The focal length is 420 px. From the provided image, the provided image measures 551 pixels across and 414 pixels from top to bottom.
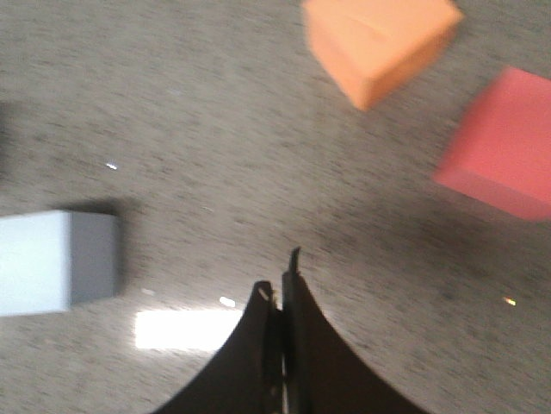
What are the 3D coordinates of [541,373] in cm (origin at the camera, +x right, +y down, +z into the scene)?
(16.4, 10.8, 26.1)

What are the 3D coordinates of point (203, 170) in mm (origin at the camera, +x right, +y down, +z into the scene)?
(-50, -19, 309)

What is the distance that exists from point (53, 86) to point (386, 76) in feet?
0.834

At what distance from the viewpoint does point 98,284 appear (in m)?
0.281

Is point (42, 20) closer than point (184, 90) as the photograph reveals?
No

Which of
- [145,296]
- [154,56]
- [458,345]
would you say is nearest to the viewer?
[458,345]

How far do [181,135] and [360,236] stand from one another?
149 millimetres

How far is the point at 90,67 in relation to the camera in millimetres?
333

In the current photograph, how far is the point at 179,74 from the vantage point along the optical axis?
0.321 m

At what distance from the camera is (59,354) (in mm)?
309

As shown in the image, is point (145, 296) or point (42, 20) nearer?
point (145, 296)

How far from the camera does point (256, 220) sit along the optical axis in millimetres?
299

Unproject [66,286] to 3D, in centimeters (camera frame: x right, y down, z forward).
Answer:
(-12.0, 5.2, 24.8)

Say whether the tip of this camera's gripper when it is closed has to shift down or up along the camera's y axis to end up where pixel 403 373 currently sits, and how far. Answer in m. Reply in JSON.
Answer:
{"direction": "down", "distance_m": 0.081}

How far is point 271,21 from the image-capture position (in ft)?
1.034

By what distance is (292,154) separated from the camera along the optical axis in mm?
301

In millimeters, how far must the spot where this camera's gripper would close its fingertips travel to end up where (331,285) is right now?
176

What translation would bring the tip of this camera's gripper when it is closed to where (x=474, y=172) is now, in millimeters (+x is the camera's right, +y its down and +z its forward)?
(103, -44, 106)

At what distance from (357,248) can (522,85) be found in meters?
0.134

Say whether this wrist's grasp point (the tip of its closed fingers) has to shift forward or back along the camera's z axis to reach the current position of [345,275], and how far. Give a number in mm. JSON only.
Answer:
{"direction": "forward", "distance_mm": 169}

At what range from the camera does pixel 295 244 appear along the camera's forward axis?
29.3 cm

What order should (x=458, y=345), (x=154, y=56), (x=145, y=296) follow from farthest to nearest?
1. (x=154, y=56)
2. (x=145, y=296)
3. (x=458, y=345)

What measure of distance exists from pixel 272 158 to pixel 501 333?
0.609 ft

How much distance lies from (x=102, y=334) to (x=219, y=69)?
0.210 metres

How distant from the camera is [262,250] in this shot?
0.296m

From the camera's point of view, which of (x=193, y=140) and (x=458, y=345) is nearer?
(x=458, y=345)
